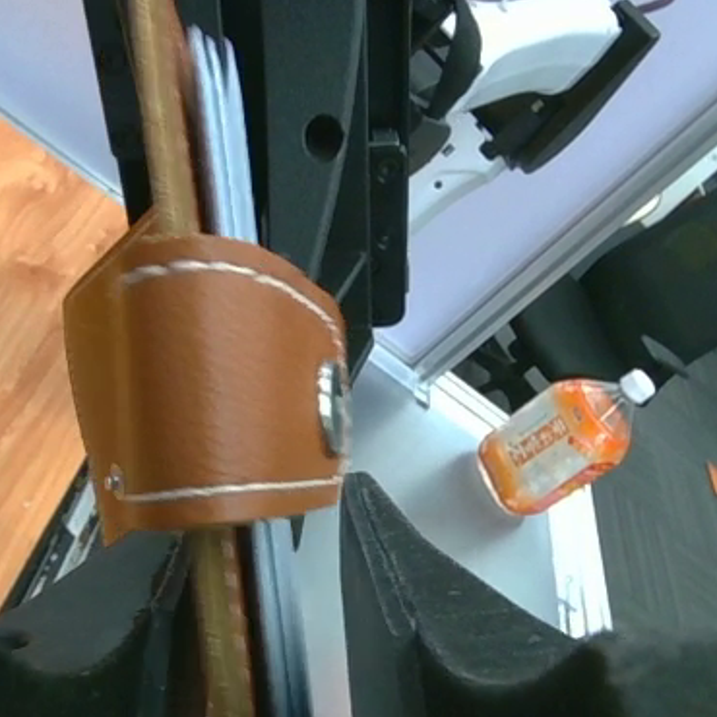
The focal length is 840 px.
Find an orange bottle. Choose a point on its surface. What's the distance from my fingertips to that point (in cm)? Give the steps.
Where the fingertips would meet: at (285, 473), depth ≈ 14.9 cm
Orange bottle: at (557, 446), depth ≈ 86.9 cm
Forward = object depth − fingertip depth = 86.9 − 14.9 = 72.0 cm
Right of the fingertips ≈ 27.8 cm
Down from the fingertips ≈ 6.2 cm
Total distance = √(forward² + right² + down²) = √(72.0² + 27.8² + 6.2²) = 77.4 cm
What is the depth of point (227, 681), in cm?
9.6
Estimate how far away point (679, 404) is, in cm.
419.1
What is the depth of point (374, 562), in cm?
9.3
